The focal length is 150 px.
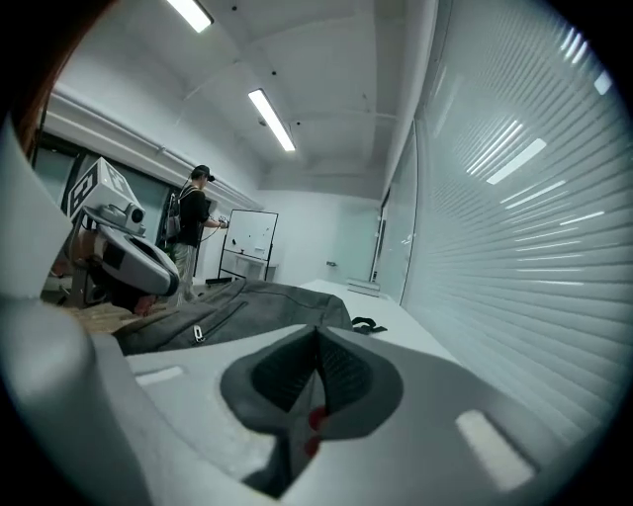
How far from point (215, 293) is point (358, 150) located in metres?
3.66

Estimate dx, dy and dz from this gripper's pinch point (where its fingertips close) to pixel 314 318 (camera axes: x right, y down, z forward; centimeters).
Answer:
(-0.3, 9.6, 21.3)

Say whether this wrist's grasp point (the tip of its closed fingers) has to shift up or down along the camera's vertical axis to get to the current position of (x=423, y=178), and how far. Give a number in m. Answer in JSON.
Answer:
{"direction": "up", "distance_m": 0.522}

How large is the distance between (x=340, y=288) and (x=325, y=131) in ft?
9.99

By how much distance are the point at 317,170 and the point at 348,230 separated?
172.7 centimetres

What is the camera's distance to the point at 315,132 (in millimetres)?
2559

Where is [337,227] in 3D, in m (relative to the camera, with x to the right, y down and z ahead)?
(0.410, -0.527, 3.105)

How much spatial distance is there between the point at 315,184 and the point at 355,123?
1598 millimetres

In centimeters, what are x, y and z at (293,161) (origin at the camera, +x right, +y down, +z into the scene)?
(-65.6, -238.0, 350.1)

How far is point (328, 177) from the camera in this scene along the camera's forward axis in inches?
129.81

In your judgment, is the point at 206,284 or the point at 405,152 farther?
the point at 206,284

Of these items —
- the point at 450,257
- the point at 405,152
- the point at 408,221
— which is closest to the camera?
the point at 450,257

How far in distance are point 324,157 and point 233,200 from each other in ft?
7.90

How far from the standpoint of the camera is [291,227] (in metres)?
3.38

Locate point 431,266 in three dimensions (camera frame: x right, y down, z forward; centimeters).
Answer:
(50.9, 6.2, 57.3)

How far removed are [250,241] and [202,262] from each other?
126.6cm

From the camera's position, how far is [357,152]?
2923 mm

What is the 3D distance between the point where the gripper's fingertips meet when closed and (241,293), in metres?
0.32

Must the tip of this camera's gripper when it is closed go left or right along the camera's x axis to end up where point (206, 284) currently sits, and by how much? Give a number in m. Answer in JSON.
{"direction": "left", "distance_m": 2.172}

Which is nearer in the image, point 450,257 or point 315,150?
point 450,257

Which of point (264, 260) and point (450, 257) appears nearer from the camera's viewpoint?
point (450, 257)

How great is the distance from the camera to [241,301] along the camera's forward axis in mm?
322

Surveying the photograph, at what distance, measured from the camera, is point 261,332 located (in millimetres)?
240

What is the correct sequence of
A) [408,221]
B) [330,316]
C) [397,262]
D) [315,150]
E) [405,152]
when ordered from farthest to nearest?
[315,150] > [405,152] > [397,262] > [408,221] > [330,316]

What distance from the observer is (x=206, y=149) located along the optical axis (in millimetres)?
2072

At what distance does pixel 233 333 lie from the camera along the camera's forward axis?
220mm

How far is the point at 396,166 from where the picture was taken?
1.66m
